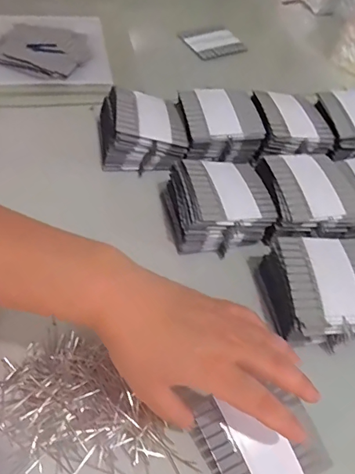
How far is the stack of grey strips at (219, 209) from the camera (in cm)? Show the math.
Endpoints: (164, 208), (275, 208)
True span ≈ 11.0 cm
Apparent span = 275 - 164 = 111 px
Focal length ≈ 440 px
Depth = focal length × true span / apparent span = 440 × 11.0 / 111 = 43.6 cm
